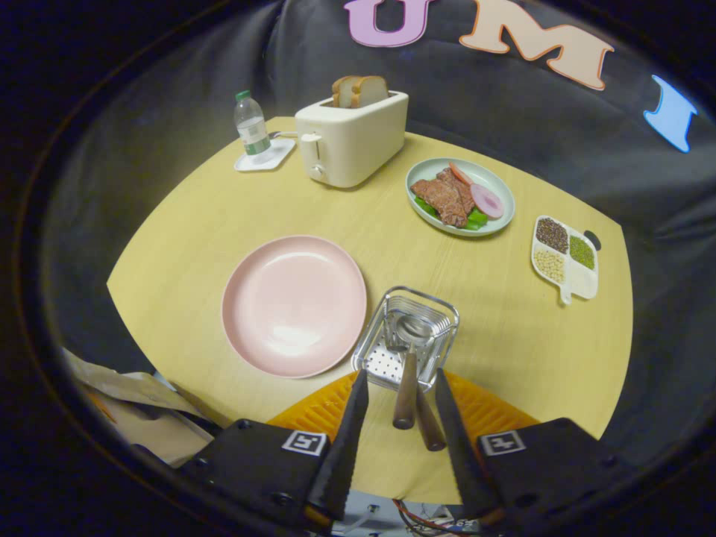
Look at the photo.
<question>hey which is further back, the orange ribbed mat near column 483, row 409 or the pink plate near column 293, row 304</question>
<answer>the pink plate</answer>
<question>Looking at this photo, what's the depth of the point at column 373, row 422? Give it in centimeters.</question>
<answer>24.9 cm</answer>
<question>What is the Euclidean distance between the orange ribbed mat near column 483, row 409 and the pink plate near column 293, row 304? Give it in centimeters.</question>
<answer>28.4 cm</answer>
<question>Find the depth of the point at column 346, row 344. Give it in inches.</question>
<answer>10.9 in</answer>
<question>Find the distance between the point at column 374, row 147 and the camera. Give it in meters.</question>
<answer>0.374 m</answer>
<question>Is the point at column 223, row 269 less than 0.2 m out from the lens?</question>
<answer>no</answer>
